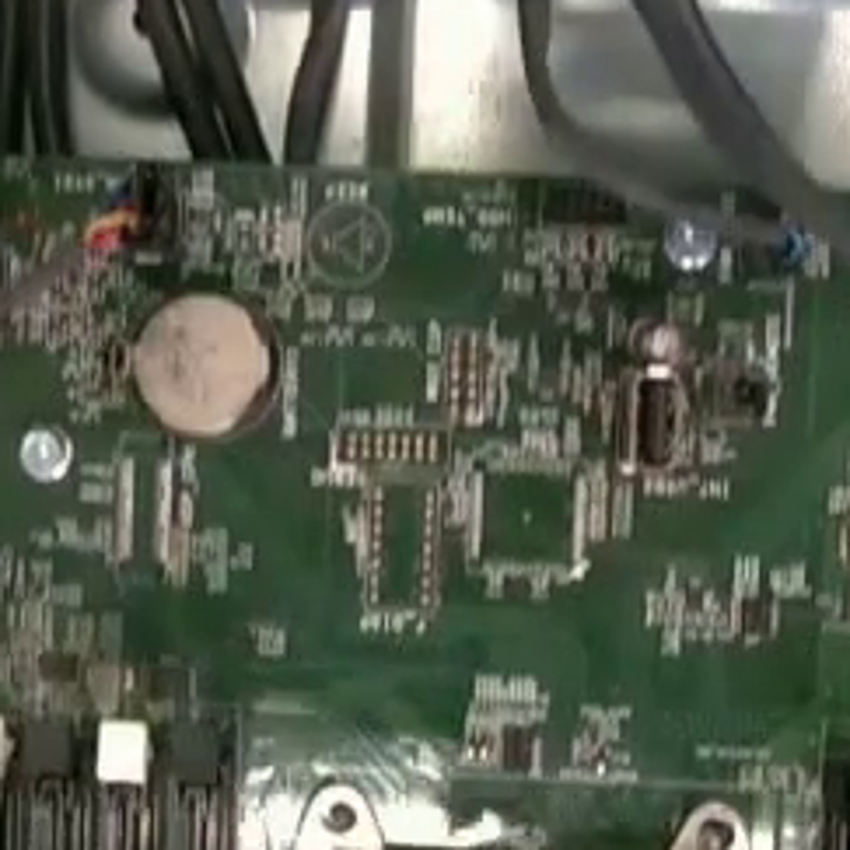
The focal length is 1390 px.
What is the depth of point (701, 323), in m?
0.205
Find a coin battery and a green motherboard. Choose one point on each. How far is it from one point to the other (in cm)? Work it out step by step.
Coin battery: pixel (201, 362), depth ≈ 20.1 cm
Green motherboard: pixel (512, 512), depth ≈ 20.6 cm
Offset across the image ≈ 5.0 cm
Depth offset = 20.6 - 20.1 = 0.5 cm
Total distance = sqrt(offset across the image^2 + depth offset^2) = sqrt(5.0^2 + 0.5^2) = 5.0 cm
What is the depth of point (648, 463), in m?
0.193
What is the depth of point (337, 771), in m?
0.207
